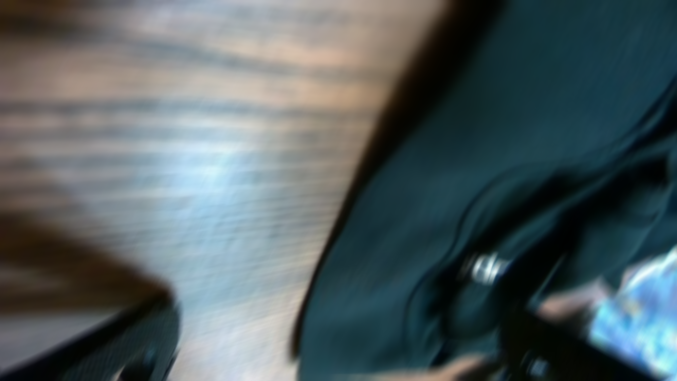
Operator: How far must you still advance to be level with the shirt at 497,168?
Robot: ~22 millimeters
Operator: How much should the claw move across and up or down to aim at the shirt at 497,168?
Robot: right 47 millimeters, up 34 millimeters
